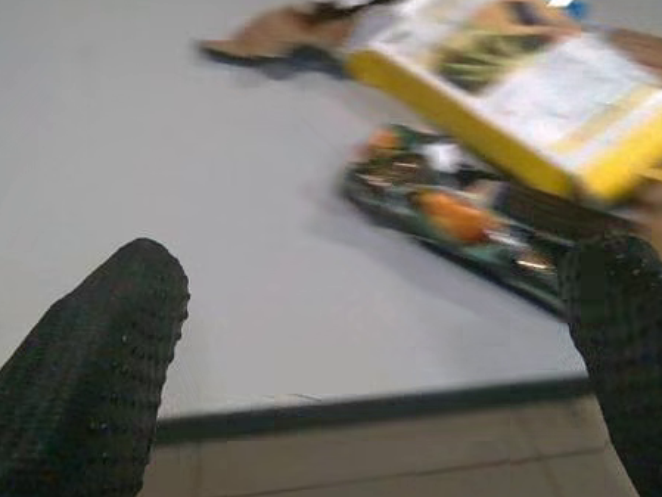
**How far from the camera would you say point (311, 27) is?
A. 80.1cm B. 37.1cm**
B

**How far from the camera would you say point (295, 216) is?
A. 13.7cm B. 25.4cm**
B

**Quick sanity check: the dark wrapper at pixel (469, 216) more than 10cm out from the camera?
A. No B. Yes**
B

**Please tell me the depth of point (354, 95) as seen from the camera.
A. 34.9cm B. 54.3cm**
A

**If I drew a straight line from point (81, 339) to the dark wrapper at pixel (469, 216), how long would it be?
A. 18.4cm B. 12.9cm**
A

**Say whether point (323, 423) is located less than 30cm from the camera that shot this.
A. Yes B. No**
A

